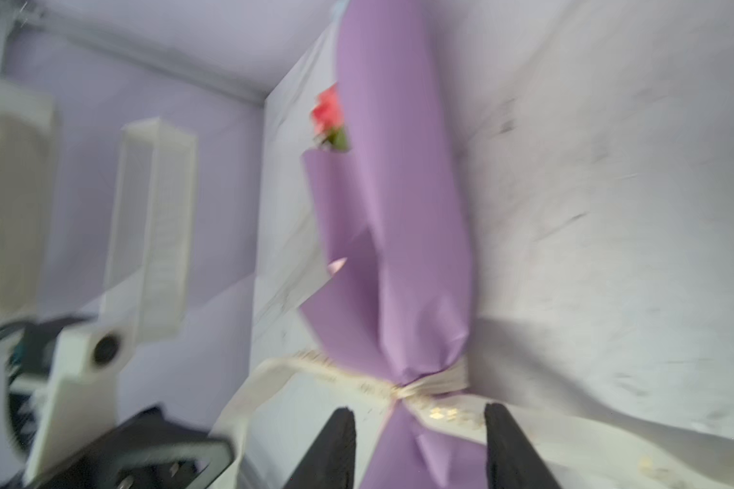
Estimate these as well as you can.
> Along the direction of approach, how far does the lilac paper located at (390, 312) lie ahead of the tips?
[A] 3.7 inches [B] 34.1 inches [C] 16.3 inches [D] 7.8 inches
A
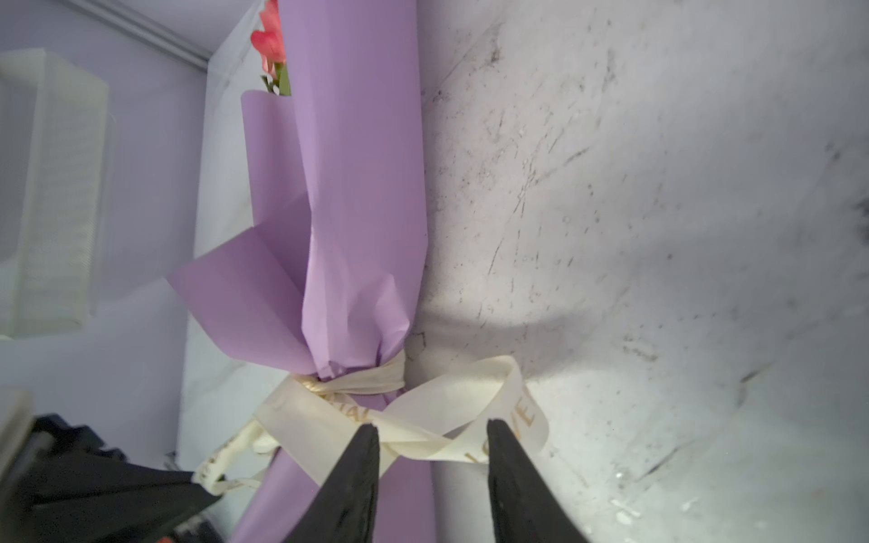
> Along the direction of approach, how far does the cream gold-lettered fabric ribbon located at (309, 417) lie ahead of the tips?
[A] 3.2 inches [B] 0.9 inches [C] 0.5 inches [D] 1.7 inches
D
